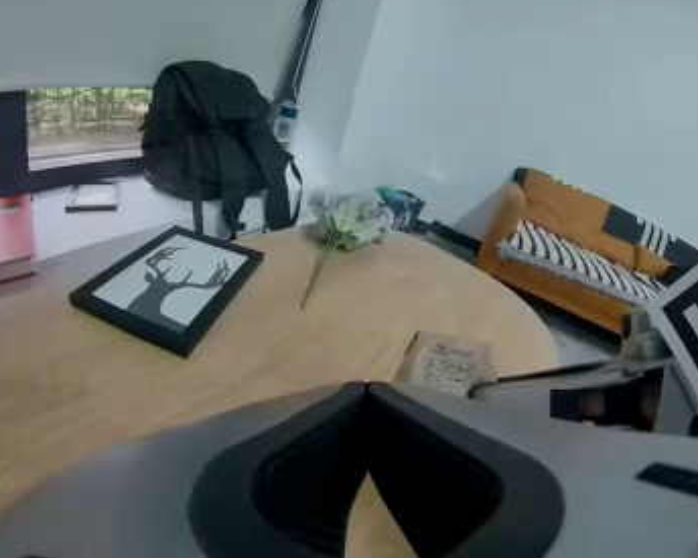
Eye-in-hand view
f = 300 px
Question: In this picture, how far from the camera is the spot at pixel <307, 352>, in mm? Return JSON.
Answer: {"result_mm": 319}

Question: Would the spot at pixel <469, 220> be farther from the viewpoint than the spot at pixel <256, 130>? Return JSON.
Answer: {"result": true}

Question: does the spot at pixel <380, 147> sit closer to the lens than the spot at pixel <244, 45> does
Return JSON.
Answer: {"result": false}

Question: how far the spot at pixel <457, 155> from the spot at pixel <130, 429>
Measure in mm. Return JSON.
Answer: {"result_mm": 1969}

Question: I'm trying to tell which is farther from the camera, the spot at pixel <130, 429> or the spot at pixel <457, 155>. Return JSON.
Answer: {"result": "spot at pixel <457, 155>"}

